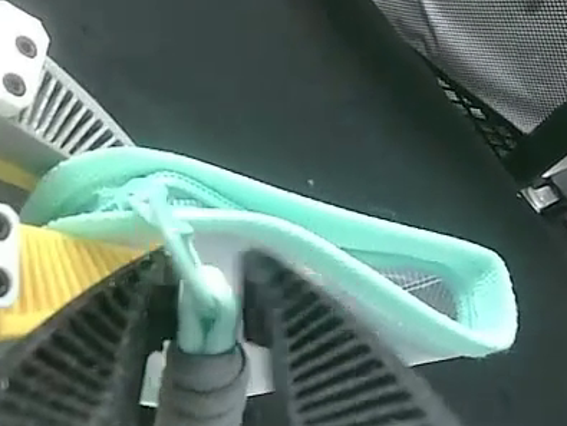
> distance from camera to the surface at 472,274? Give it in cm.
Roughly 18.2 centimeters from the viewpoint.
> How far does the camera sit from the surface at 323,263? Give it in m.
Close to 0.144 meters.
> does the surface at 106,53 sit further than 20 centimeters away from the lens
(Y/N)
Y
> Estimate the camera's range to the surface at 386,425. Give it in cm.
Depth: 8.8 centimeters.
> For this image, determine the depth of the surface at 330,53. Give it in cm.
Its depth is about 52.5 centimeters.
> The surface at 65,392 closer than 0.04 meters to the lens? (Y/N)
N
